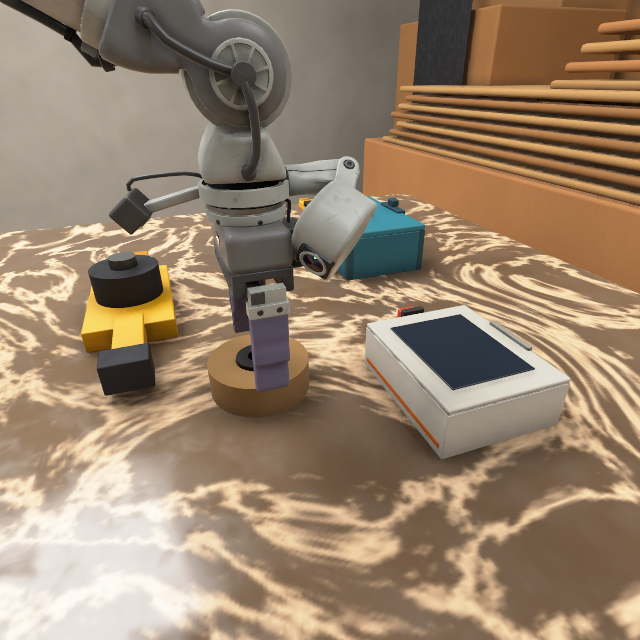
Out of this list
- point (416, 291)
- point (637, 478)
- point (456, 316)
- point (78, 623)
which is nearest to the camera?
point (78, 623)

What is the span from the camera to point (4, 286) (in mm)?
728

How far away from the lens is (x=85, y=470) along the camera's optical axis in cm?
38.4

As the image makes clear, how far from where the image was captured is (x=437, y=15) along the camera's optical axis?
196.1cm

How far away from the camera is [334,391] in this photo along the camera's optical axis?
47.7cm

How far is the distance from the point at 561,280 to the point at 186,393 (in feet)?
2.003

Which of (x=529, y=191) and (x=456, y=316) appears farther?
(x=529, y=191)

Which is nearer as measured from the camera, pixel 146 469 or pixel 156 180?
pixel 146 469

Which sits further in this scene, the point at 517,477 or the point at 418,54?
the point at 418,54

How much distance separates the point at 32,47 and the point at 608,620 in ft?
11.565

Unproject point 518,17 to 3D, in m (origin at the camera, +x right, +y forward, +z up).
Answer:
(0.760, 1.704, 1.158)

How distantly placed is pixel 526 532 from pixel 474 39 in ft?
6.663

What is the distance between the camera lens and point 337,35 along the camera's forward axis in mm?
3173

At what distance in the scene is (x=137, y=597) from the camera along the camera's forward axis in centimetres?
28.9

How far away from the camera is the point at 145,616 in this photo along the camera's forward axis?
0.279 meters

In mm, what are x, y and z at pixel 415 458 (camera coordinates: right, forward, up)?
(84, 392, -122)

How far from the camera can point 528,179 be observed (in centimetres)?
128.7

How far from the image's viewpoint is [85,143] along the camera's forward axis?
2950mm

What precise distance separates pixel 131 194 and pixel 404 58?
7.912ft

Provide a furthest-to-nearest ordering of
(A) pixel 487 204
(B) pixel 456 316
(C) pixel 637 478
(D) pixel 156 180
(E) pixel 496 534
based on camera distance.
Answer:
(D) pixel 156 180, (A) pixel 487 204, (B) pixel 456 316, (C) pixel 637 478, (E) pixel 496 534

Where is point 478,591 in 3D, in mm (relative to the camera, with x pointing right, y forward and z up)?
(103, 290, -177)

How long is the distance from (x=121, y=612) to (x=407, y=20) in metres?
3.921

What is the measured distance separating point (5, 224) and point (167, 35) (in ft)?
11.322
